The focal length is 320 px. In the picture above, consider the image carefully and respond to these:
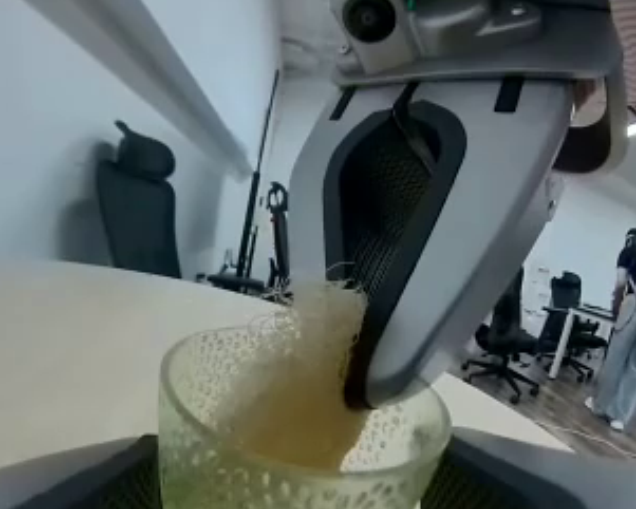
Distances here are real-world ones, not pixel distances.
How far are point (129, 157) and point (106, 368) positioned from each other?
0.94 meters

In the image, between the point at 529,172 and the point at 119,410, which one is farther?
the point at 119,410

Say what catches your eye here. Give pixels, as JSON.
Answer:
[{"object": "upright cup", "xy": [286, 480]}, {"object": "tan sponge", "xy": [309, 372]}]

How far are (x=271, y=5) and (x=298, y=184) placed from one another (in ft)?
10.17

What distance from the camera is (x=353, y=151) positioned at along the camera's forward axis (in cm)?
12.8

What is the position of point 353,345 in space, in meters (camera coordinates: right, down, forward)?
(0.012, 0.029, 0.099)

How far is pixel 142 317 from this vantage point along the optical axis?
35.7 centimetres

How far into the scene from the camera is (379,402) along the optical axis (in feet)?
0.31

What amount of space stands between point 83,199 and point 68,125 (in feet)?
0.85

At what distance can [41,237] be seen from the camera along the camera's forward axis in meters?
0.74

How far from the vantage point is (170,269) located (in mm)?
1215

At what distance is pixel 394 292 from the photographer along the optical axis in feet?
0.33

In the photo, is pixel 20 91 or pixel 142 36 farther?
pixel 142 36

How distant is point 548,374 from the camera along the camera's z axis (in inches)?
104.72

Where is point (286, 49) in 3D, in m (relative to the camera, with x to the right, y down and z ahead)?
(-0.348, -2.467, 3.497)

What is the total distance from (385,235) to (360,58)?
0.261 ft

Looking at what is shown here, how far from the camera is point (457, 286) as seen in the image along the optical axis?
9.3cm

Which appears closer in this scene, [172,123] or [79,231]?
[79,231]
